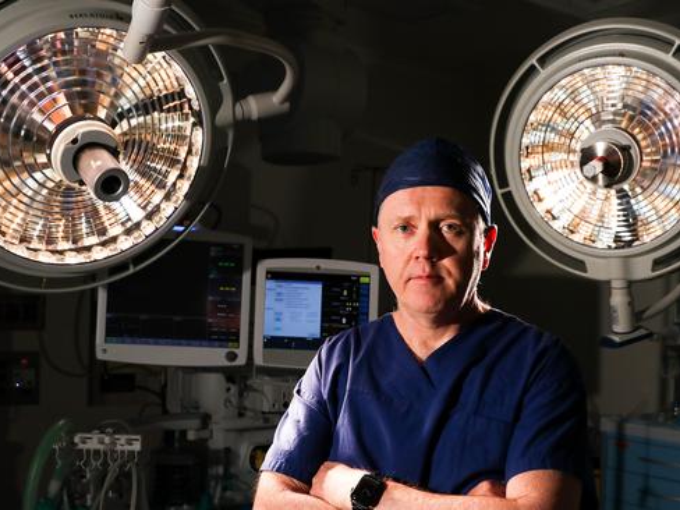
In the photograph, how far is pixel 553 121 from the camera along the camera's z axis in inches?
65.2

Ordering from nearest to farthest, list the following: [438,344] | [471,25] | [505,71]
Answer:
[438,344] → [471,25] → [505,71]

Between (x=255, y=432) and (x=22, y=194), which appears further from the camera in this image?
(x=255, y=432)

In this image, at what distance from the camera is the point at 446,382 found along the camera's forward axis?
4.77 feet

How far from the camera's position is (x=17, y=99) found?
123 centimetres

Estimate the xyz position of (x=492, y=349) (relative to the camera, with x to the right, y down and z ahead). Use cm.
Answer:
(25, 15, 149)

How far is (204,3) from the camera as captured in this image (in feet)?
11.9

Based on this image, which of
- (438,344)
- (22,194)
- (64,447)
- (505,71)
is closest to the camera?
(22,194)

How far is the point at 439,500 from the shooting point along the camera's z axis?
1347 mm

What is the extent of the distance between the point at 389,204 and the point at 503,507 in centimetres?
50

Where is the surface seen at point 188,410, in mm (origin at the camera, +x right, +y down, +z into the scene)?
(-496, 510, 3015)

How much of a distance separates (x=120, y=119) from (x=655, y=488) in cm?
274

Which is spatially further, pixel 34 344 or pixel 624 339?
pixel 34 344

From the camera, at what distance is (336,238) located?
436cm

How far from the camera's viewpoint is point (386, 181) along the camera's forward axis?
4.97ft

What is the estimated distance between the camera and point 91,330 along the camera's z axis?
3621mm

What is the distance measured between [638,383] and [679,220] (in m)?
2.97

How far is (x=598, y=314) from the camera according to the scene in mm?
4592

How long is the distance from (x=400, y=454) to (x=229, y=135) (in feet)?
1.83

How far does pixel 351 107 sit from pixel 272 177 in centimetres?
196

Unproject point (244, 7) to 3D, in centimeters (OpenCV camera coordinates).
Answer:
(-39, -100, 371)

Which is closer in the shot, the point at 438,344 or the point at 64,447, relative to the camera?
the point at 438,344

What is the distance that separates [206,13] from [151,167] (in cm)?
257
